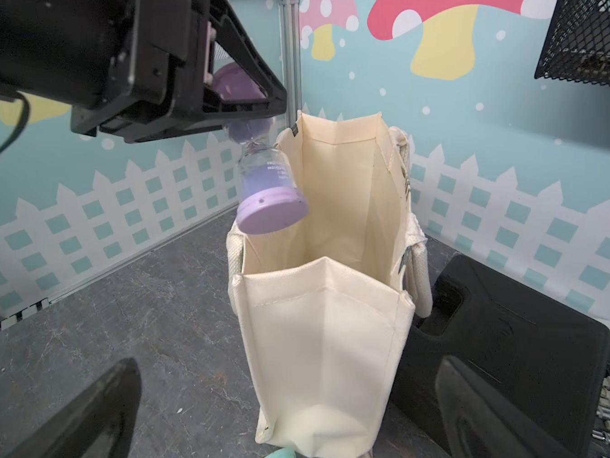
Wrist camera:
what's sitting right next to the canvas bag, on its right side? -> a flat black case is next to the bag on the right.
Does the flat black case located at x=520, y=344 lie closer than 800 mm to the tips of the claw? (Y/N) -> Y
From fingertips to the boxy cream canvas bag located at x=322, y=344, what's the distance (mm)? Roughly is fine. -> ~178 mm
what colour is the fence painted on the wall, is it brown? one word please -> white
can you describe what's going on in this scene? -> a black gripper is holding a purple hourglass by the opening of a cream canvas bag that stands on a dark grey surface. a black case lies to the right, and a black mesh basket shows in the top corner. the walls behind are light blue with a painted white fence and cartoon mushrooms.
